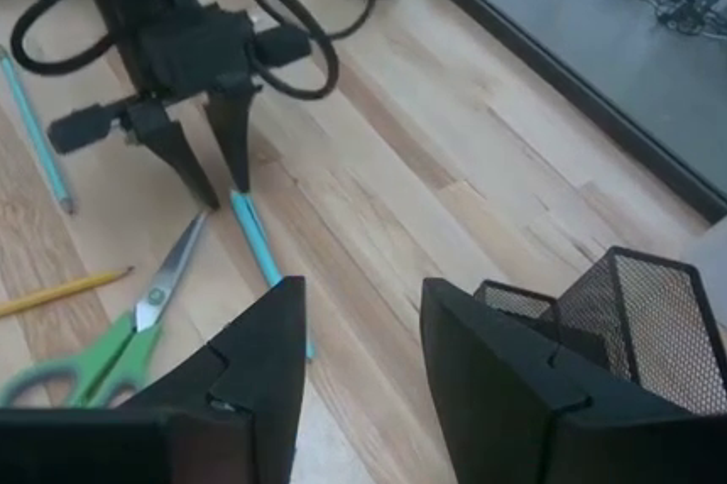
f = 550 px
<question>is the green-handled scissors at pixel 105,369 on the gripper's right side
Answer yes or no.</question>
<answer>No</answer>
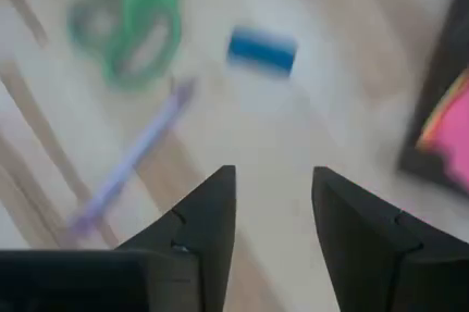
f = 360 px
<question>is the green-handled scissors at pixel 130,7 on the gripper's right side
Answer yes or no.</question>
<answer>No</answer>
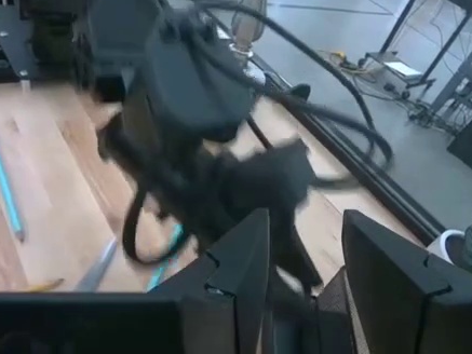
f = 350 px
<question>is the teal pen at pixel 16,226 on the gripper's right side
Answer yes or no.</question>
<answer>No</answer>
